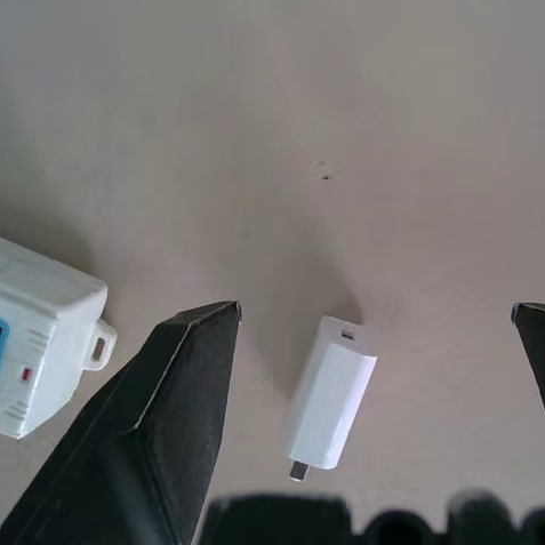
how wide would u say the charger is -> The estimated width of the charger is 2.4 centimetres.
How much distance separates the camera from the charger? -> Measured from the camera, the charger is 16.5 centimetres away.
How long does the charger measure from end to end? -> The actual length of the charger is close to 5.6 centimetres.
